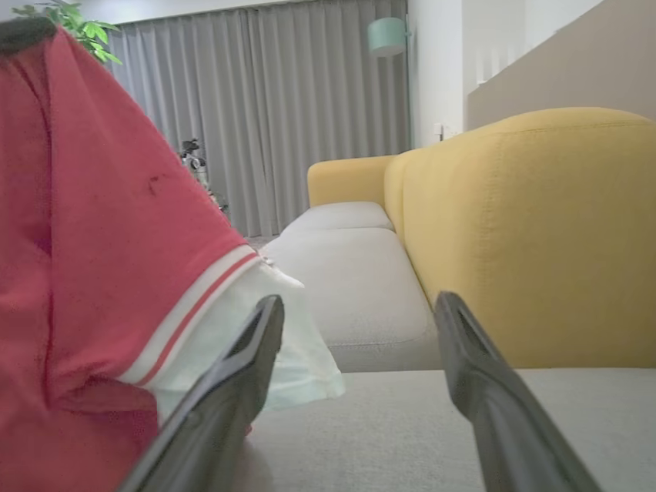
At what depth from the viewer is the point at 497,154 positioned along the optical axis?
51.7 cm

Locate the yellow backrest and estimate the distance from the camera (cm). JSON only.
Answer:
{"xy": [539, 230], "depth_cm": 49.3}

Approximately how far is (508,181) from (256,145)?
3557 mm

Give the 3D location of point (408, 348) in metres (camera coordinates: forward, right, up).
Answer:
(0.614, 0.134, -0.171)

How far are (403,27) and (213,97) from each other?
6.078 feet

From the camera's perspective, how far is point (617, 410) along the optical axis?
32.7cm

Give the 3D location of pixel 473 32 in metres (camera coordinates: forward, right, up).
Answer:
(1.671, 0.633, 0.929)

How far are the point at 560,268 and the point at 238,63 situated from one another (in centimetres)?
381.5

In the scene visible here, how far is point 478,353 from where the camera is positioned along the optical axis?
7.9 cm

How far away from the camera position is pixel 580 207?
1.575 ft

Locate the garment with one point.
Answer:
(62, 260)

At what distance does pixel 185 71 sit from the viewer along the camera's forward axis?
148.05 inches

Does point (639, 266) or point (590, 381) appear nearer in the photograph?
point (590, 381)

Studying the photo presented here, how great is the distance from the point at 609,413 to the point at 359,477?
0.246 metres

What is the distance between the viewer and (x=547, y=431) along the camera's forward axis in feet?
0.196

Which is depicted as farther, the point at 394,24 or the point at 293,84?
the point at 293,84

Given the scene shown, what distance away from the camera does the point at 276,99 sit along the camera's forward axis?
3725 mm

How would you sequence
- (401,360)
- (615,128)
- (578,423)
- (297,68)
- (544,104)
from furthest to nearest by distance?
(297,68)
(544,104)
(401,360)
(615,128)
(578,423)

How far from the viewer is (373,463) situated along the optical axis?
288 millimetres
